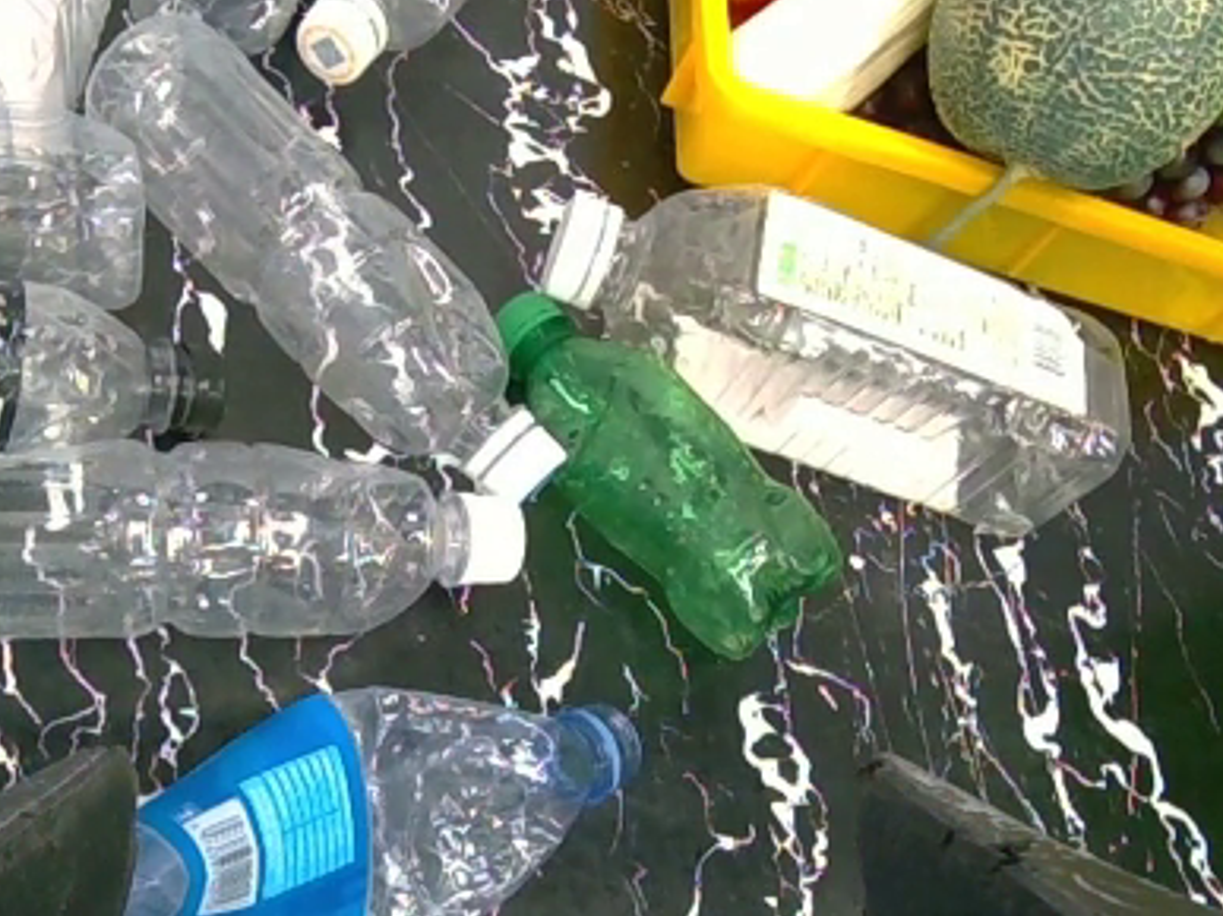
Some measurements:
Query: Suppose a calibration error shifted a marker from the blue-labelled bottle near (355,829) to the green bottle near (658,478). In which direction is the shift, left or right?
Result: Right.
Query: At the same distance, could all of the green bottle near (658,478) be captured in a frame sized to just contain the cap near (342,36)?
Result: No.
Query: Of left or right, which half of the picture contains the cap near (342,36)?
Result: Left.
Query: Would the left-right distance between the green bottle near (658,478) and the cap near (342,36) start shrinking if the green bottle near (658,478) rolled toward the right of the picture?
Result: No.
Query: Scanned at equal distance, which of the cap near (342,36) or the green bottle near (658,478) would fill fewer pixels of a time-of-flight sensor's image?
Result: The cap.
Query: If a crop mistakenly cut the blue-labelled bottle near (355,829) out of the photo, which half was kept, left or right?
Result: Right.
